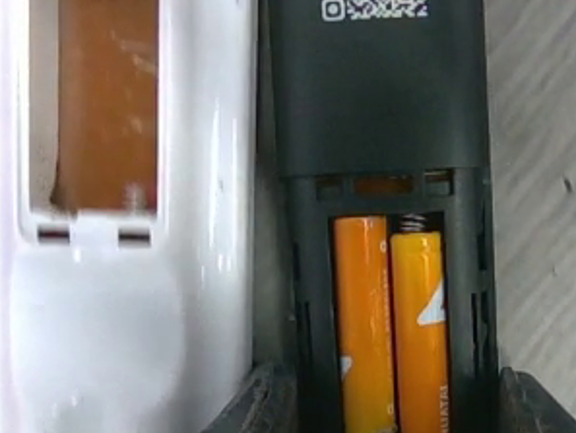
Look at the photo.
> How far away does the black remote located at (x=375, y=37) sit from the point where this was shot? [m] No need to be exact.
From the viewpoint of this photo, the black remote located at (x=375, y=37) is 0.13 m away.
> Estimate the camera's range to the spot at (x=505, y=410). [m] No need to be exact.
From the viewpoint of this photo, the spot at (x=505, y=410) is 0.12 m away.
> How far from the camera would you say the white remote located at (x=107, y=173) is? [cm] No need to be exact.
In camera coordinates, the white remote located at (x=107, y=173) has a depth of 14 cm.
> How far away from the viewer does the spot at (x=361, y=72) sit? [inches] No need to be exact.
The depth of the spot at (x=361, y=72) is 5 in.
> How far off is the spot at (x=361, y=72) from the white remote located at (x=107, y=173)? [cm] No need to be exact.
The distance of the white remote located at (x=107, y=173) from the spot at (x=361, y=72) is about 5 cm.
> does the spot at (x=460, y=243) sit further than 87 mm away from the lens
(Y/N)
Y
